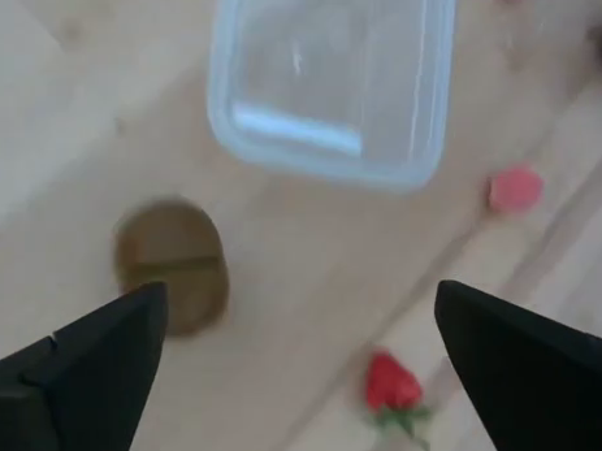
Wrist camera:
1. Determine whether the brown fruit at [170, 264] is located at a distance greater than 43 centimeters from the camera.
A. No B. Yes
A.
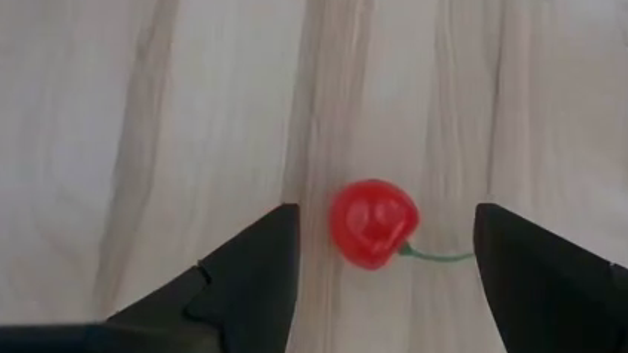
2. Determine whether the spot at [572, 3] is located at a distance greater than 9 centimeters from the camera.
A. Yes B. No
A.
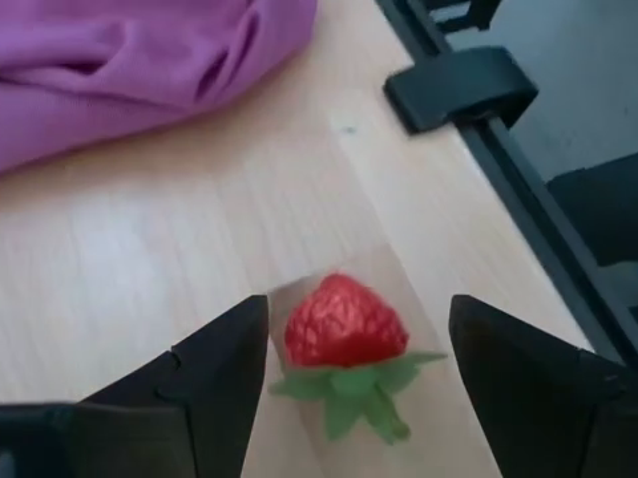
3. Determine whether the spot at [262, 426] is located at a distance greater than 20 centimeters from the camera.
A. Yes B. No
B.
